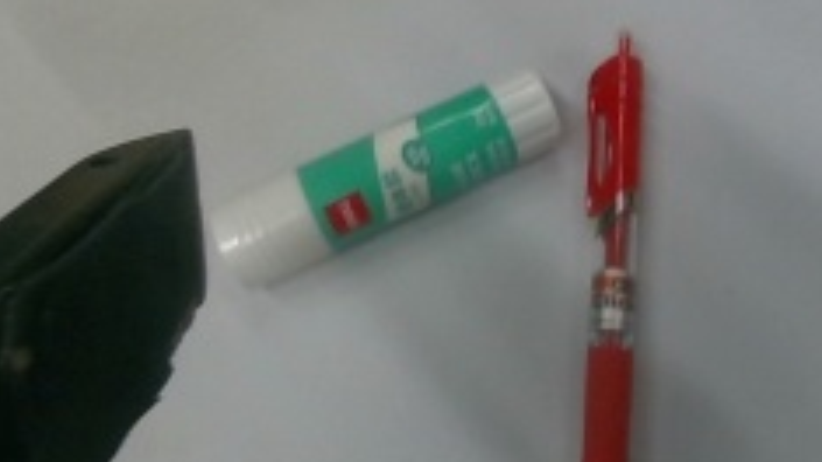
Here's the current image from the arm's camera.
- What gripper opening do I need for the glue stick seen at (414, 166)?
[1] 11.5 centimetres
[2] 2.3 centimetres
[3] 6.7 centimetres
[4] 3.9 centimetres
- 2
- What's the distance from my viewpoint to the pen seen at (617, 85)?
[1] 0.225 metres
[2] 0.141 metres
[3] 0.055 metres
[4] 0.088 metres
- 1
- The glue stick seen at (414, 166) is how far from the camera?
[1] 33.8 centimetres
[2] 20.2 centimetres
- 2
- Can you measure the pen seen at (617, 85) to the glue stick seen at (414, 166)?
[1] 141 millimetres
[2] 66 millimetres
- 2
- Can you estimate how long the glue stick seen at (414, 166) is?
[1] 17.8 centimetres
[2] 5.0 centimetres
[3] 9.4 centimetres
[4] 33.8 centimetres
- 3
